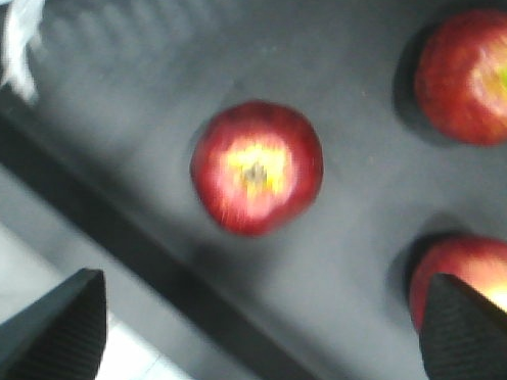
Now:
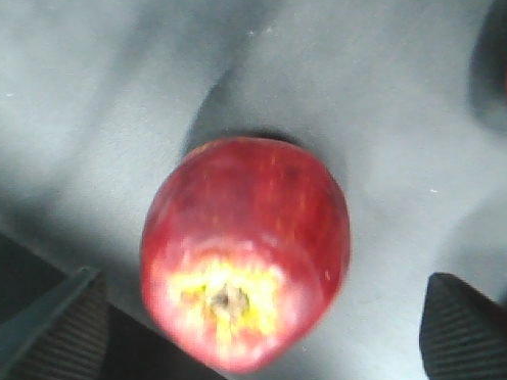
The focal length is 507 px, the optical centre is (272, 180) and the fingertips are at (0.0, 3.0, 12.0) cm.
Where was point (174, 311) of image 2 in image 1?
[224, 178]
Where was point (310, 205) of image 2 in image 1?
[303, 130]
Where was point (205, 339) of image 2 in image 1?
[241, 197]
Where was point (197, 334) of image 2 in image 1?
[237, 193]
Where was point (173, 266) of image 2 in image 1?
[225, 149]
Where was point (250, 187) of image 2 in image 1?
[270, 115]
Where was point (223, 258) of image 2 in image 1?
[256, 143]
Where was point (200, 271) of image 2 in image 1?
[243, 149]
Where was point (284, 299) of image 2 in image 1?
[288, 172]
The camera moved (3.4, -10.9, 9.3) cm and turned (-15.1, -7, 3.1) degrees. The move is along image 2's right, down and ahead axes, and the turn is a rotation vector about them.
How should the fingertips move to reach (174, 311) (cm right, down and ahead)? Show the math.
Match in image 1: (224, 178)
Lens distortion: small
With the camera's turn undone = (224, 178) rotated by (15.1, 7, -3.1) degrees = (282, 42)
Disparity in y = 42 − 311 = -269 px
Pixels from centre = 42 − 180 = -138 px
Depth = (focal length × move down − pixels from centre × move ahead) / disparity = (507 × (-10.9) − (-138) × 9.3) / (-269) = (-5526.3 − (-1283.4)) / (-269) = -4242.9 / (-269) = 15.8 cm
Right of the camera = (x − centre x) × depth / focal length = (174 − 272) × 15.8 / 507 = -3.1 cm
Down from the camera = (y − centre y) × depth / focal length = (311 − 180) × 15.8 / 507 = 4.1 cm
From the fingertips = (right, down, depth) − fingertips = (-3.1, 4.1, 15.8) − (0.0, 3.0, 12.0) = (-3.1, 1.1, 3.8) cm
Is that point where the fingertips would close? no
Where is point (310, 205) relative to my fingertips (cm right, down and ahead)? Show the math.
Match in image 1: (303, 130)
Lens distortion: small
With the camera's turn undone = (303, 130) rotated by (15.1, 7, -3.1) degrees = (364, -18)
Disparity in y = -18 − 205 = -223 px
Pixels from centre = -18 − 180 = -198 px
Depth = (focal length × move down − pixels from centre × move ahead) / disparity = (507 × (-10.9) − (-198) × 9.3) / (-223) = (-5526.3 − (-1841.4)) / (-223) = -3684.9 / (-223) = 16.5 cm
Right of the camera = (x − centre x) × depth / focal length = (310 − 272) × 16.5 / 507 = 1.2 cm
Down from the camera = (y − centre y) × depth / focal length = (205 − 180) × 16.5 / 507 = 0.8 cm
From the fingertips = (right, down, depth) − fingertips = (1.2, 0.8, 16.5) − (0.0, 3.0, 12.0) = (1.2, -2.2, 4.5) cm
Is that point where the fingertips would close? no
